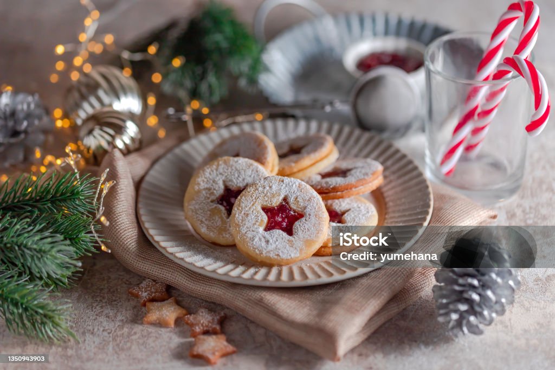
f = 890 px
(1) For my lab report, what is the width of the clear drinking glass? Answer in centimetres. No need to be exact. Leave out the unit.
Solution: 8
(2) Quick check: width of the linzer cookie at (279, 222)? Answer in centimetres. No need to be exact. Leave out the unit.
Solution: 6
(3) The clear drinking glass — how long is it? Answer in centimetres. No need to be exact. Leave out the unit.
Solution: 13
